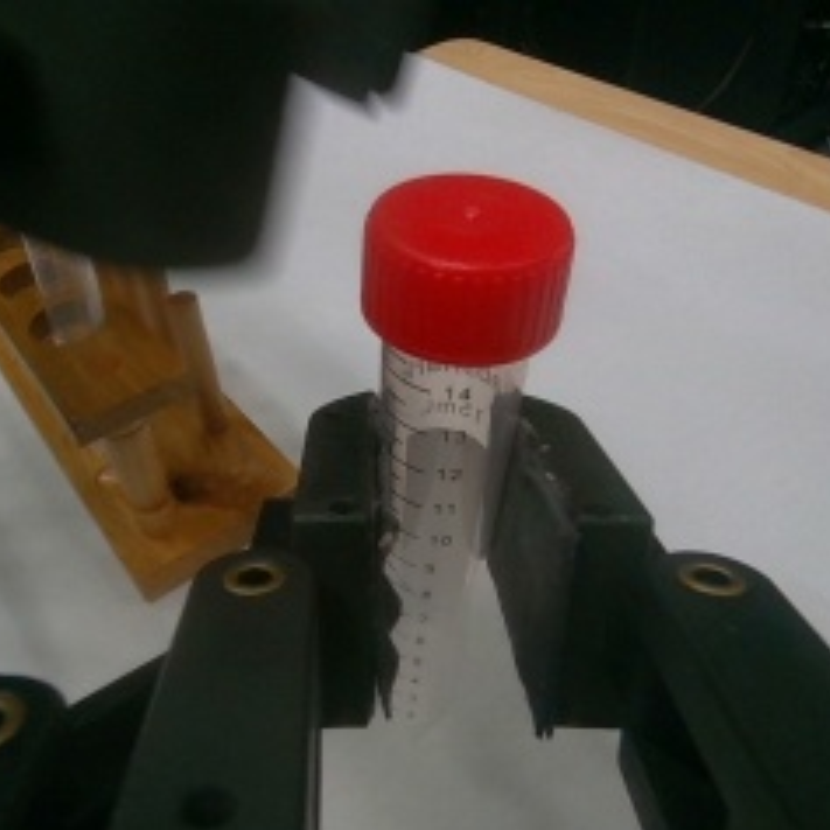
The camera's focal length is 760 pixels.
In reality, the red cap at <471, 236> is 2 cm wide.
